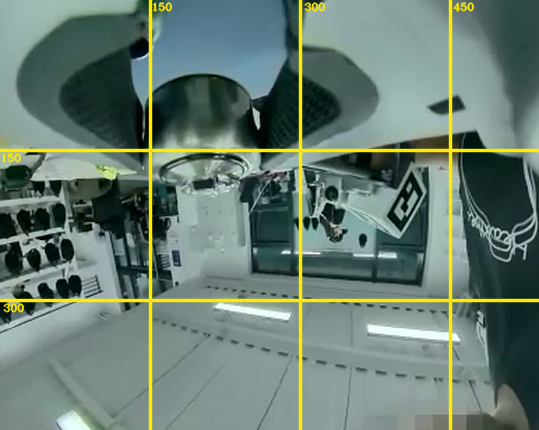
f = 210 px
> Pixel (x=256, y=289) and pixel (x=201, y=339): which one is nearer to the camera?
pixel (x=201, y=339)
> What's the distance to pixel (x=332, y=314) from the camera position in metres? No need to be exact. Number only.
3.4
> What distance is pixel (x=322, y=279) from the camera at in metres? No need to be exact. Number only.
4.3
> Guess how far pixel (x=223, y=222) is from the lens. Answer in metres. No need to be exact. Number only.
4.2
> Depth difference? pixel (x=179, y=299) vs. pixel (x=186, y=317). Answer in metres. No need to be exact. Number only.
1.0
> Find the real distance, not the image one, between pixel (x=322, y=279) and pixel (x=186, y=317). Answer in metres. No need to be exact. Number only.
2.8
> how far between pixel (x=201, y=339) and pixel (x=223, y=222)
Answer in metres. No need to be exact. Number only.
2.3
